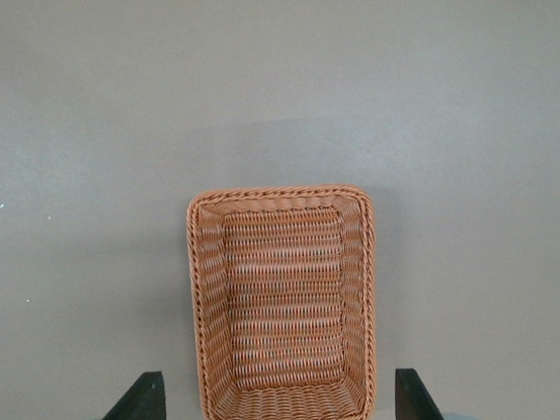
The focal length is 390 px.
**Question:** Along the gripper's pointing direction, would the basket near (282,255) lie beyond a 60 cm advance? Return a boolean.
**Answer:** False

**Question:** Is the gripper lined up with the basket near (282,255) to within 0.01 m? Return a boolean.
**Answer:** False

